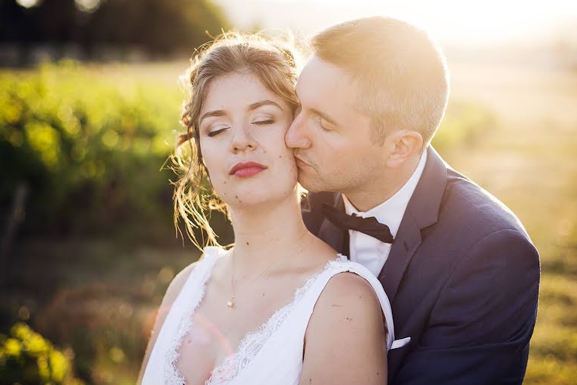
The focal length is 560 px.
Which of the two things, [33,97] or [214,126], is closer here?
[214,126]

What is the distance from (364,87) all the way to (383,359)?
1.31 m

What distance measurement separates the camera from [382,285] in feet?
9.05

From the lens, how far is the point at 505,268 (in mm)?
2467

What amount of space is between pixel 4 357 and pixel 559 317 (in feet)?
21.0

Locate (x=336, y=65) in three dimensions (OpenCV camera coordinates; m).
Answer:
(0.24, -0.63, 2.79)

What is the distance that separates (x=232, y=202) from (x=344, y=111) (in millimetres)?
734

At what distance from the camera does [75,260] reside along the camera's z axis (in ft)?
29.4

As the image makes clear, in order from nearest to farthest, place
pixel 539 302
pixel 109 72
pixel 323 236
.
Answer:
pixel 323 236 → pixel 539 302 → pixel 109 72

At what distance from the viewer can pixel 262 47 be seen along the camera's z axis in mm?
2765

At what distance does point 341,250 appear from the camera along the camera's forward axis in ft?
10.9

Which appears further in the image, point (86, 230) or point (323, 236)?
point (86, 230)

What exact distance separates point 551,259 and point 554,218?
3.42m

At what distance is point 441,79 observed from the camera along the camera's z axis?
2.88 meters

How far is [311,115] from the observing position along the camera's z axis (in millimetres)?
2740

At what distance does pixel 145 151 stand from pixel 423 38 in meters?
7.45

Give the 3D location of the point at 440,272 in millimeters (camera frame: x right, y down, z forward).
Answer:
(708, 371, 2594)

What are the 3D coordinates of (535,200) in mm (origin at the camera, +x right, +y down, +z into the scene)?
(6424, 196, 14416)

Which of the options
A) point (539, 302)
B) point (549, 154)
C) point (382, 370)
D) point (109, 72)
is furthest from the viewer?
point (109, 72)

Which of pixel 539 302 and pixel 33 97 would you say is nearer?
pixel 539 302

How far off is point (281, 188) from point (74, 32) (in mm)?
61724

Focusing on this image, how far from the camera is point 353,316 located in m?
2.24

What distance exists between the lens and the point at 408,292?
2.65 meters
